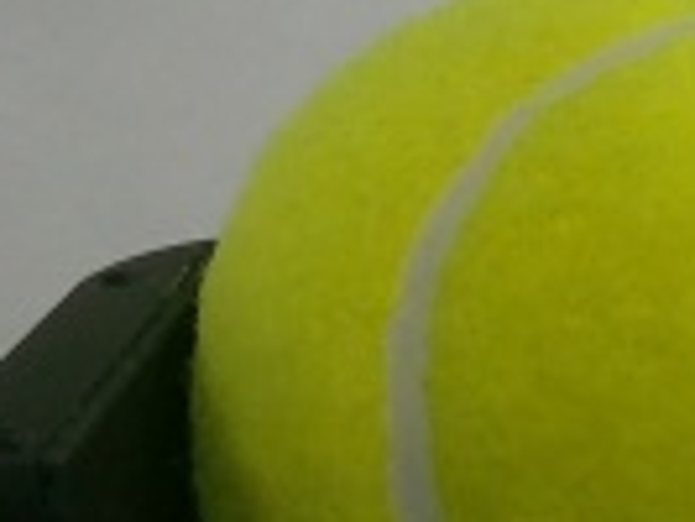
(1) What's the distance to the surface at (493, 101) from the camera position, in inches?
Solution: about 3.0 inches
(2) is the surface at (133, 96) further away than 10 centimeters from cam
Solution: yes
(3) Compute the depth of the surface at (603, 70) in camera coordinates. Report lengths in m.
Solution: about 0.075 meters
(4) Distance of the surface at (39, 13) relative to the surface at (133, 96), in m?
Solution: about 0.024 meters
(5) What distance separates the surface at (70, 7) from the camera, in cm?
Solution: about 20.8 centimeters
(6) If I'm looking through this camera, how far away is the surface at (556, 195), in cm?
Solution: about 7.1 centimeters
